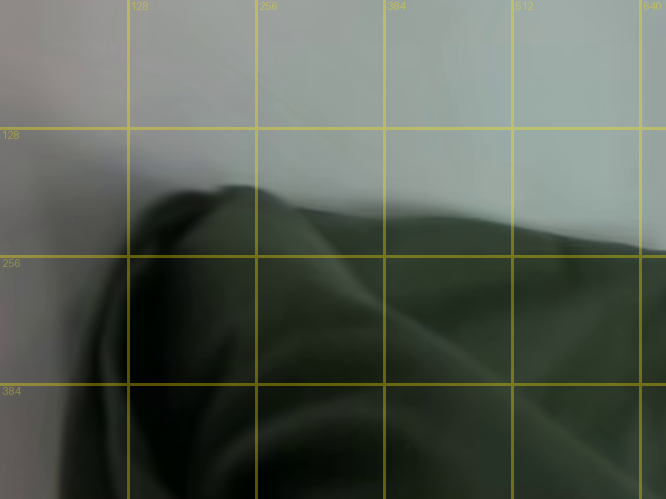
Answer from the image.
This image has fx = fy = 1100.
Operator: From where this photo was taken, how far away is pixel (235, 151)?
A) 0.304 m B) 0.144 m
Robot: A) 0.304 m
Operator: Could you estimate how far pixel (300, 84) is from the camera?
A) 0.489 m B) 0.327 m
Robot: B) 0.327 m
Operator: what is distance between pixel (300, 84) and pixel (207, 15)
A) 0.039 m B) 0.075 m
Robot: A) 0.039 m
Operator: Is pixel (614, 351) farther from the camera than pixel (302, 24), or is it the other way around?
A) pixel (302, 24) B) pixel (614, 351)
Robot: B) pixel (614, 351)
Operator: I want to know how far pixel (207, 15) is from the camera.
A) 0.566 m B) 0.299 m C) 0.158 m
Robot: B) 0.299 m
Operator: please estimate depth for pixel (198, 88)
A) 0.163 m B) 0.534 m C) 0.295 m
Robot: C) 0.295 m
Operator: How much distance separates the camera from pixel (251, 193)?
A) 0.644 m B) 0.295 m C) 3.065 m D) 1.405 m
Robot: B) 0.295 m
